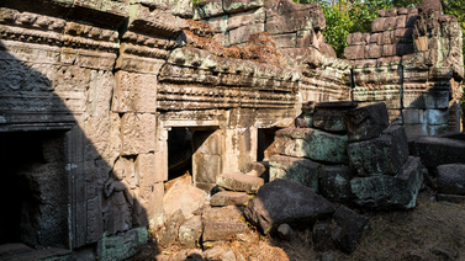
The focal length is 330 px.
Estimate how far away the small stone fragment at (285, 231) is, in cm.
368.0
